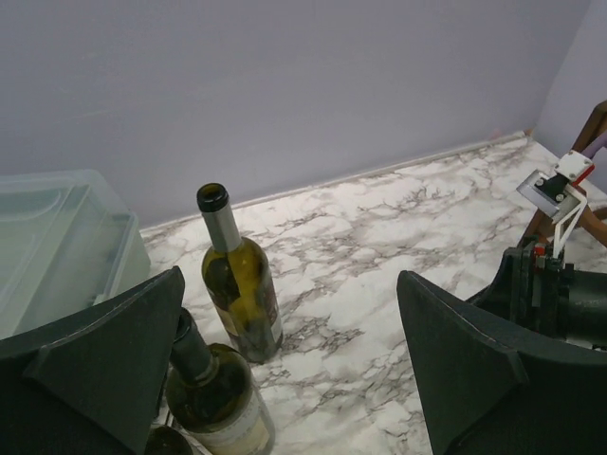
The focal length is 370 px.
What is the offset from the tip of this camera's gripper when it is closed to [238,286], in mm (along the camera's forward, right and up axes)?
(246, -66, -39)

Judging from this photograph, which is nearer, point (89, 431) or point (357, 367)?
point (89, 431)

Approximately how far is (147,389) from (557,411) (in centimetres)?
10.8

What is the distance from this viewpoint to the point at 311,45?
584mm

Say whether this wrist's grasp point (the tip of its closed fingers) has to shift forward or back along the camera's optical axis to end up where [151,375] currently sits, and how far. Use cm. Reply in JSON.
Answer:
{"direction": "back", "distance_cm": 3.2}

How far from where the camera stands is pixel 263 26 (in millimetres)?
542

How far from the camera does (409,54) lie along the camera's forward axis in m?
0.647

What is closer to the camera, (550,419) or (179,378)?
(550,419)

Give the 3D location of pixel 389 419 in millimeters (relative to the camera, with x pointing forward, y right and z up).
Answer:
(465, 104, -236)

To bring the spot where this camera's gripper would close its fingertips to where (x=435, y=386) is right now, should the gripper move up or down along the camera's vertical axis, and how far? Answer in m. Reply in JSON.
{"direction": "down", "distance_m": 0.026}

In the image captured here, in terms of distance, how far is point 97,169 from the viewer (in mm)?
616

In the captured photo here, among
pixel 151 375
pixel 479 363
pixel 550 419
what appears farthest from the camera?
pixel 151 375

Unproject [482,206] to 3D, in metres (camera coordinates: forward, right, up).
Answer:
(0.708, 0.336, 0.050)

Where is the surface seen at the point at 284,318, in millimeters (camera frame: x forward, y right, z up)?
(570, -35, -133)

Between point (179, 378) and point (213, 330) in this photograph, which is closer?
point (179, 378)

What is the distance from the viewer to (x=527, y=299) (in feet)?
0.889

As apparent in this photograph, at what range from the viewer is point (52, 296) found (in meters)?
0.393

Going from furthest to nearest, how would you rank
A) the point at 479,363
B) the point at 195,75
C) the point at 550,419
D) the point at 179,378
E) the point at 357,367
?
1. the point at 195,75
2. the point at 357,367
3. the point at 179,378
4. the point at 479,363
5. the point at 550,419

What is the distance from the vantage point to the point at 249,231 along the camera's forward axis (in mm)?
698

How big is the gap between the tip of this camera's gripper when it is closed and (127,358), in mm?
66

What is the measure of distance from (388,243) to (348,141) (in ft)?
0.729

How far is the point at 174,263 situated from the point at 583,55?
0.884 m

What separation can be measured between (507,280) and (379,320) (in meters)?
0.298

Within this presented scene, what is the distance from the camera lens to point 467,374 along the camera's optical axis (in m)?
0.087

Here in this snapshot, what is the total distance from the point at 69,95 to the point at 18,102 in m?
0.066

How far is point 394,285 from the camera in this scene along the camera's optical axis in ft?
1.965

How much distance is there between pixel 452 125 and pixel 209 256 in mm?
634
